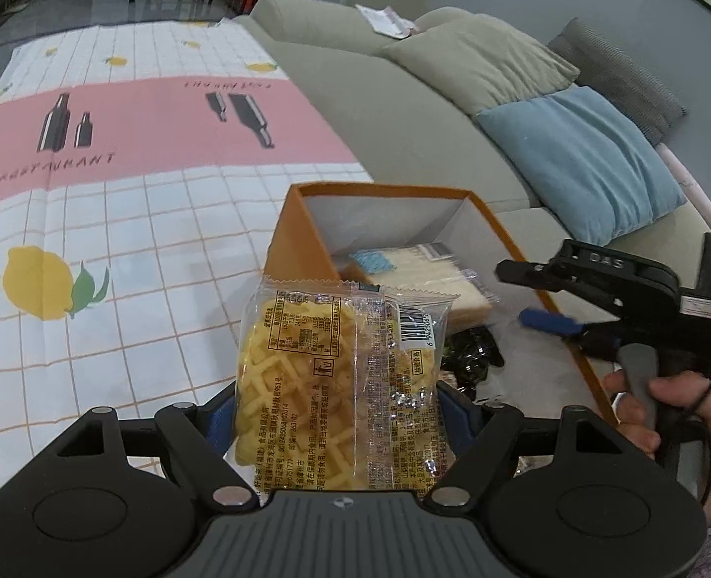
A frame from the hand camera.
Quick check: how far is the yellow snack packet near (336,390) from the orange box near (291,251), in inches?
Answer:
About 6.5 inches, straight-line.
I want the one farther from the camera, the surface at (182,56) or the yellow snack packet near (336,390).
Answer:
That's the surface at (182,56).
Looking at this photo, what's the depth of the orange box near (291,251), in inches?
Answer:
Roughly 10.5 inches.
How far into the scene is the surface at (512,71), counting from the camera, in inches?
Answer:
The camera is 31.1 inches from the surface at (512,71).
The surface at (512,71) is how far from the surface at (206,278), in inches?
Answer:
Around 36.0 inches.
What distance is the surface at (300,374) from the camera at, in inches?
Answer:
Close to 4.8 inches.
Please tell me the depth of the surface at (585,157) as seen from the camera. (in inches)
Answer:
It's about 25.1 inches away.
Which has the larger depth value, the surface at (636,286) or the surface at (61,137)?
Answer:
My answer is the surface at (61,137).
